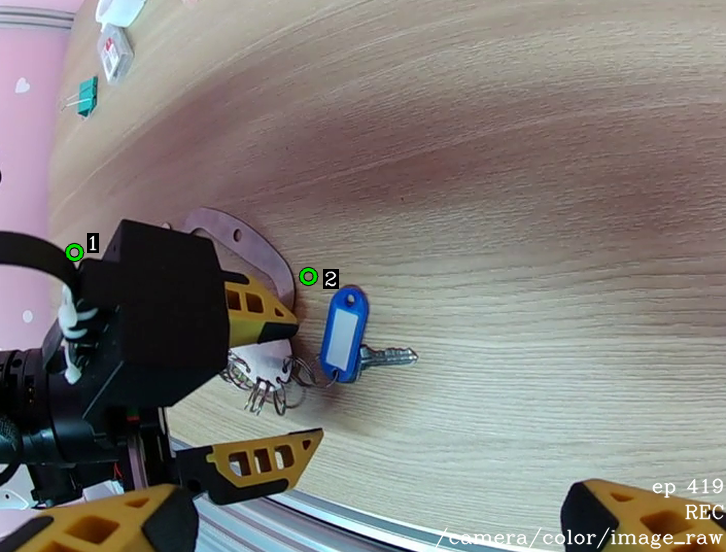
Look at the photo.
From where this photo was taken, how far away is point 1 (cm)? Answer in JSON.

{"result_cm": 48.1}

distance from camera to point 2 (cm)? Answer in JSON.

{"result_cm": 22.8}

